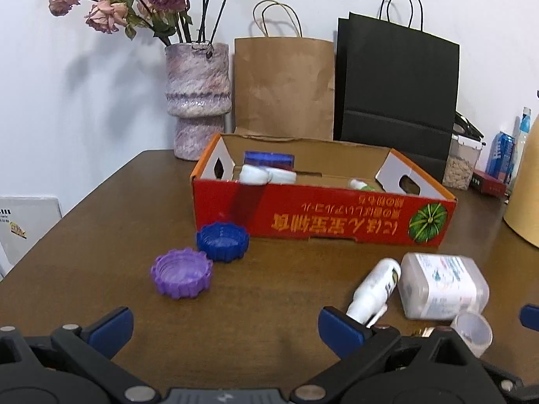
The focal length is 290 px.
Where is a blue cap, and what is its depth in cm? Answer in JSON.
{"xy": [222, 242], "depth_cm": 30.1}
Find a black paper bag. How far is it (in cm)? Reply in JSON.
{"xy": [398, 74], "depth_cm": 41.3}
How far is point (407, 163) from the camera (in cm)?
40.2
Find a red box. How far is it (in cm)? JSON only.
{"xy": [320, 207], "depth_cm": 30.0}
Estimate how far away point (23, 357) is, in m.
0.07
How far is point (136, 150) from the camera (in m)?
0.69
